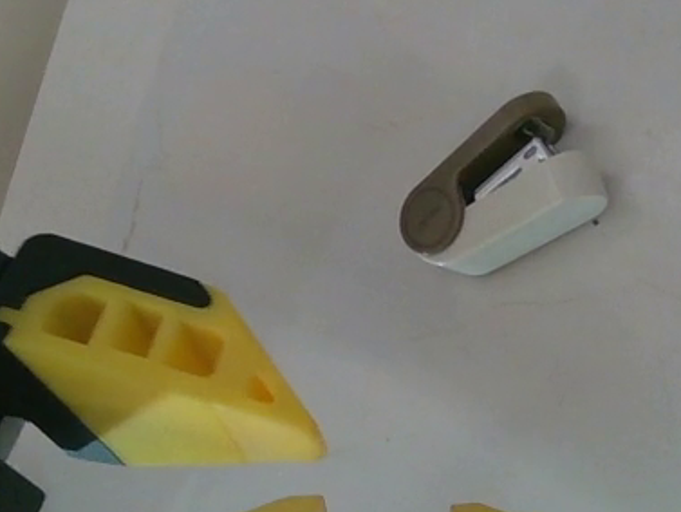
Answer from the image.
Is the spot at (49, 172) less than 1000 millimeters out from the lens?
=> yes
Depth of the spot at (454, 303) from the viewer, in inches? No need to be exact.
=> 10 inches
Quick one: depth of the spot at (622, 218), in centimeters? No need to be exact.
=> 22 centimeters
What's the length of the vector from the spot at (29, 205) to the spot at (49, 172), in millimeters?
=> 34 millimeters
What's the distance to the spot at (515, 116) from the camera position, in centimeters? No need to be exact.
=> 22 centimeters
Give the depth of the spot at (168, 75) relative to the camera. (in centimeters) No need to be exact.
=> 43 centimeters
